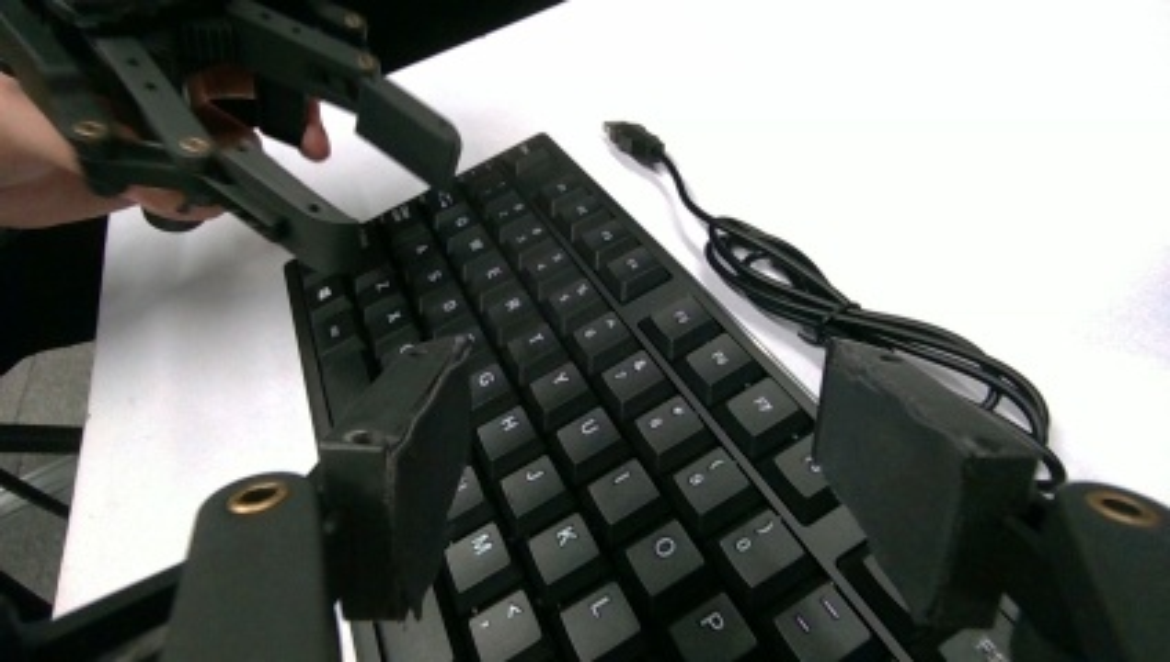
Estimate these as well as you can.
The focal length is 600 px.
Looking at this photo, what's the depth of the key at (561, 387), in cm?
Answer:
17.1 cm
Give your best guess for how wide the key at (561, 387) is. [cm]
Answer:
1.6 cm
